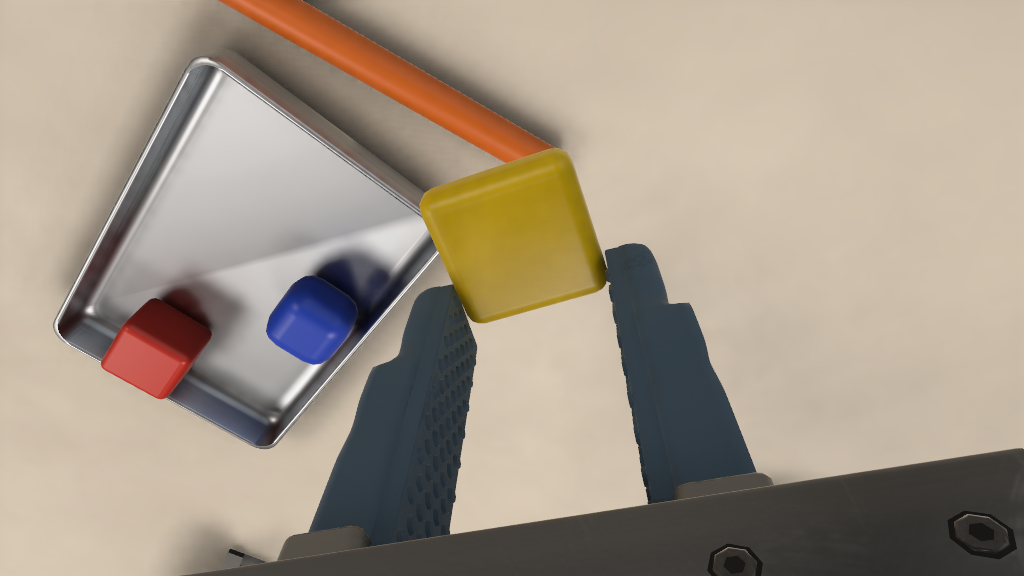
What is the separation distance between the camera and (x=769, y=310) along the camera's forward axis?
0.993 feet

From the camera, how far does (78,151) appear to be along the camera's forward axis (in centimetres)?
27.7

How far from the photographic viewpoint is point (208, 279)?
0.304 metres

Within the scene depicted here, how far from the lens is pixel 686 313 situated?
4.52 inches

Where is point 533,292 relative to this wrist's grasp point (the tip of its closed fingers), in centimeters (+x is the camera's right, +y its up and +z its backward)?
(-0.1, 0.2, 0.7)

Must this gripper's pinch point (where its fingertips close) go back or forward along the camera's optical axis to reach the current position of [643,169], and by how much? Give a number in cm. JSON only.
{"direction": "forward", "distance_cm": 11.6}

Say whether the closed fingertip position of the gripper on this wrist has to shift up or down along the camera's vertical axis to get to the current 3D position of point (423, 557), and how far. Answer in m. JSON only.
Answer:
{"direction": "down", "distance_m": 0.026}

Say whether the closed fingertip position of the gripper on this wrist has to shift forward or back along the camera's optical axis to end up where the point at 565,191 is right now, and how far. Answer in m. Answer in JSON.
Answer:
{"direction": "back", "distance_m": 0.020}

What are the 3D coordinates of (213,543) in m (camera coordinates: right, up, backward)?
(-0.194, -0.166, -0.407)

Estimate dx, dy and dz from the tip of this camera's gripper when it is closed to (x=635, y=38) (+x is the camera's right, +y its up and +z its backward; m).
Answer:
(0.042, 0.100, -0.090)

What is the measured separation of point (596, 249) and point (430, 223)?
0.038 m

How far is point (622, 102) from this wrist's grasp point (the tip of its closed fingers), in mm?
135

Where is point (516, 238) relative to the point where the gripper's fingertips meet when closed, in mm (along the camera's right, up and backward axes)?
(-5, 14, 14)

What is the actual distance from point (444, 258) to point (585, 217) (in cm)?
3.4

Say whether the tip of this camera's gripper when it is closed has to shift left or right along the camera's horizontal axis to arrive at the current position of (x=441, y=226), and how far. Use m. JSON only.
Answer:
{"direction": "left", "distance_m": 0.022}

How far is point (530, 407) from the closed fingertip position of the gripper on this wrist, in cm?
19.5

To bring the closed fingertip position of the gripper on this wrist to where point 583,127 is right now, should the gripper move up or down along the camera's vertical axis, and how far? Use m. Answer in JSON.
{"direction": "up", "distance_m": 0.070}

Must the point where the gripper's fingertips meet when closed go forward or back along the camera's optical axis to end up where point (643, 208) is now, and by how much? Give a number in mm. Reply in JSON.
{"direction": "forward", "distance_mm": 125}

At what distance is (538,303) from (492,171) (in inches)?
1.31

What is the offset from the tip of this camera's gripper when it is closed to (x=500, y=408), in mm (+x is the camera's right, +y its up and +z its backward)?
(-13, -62, -186)
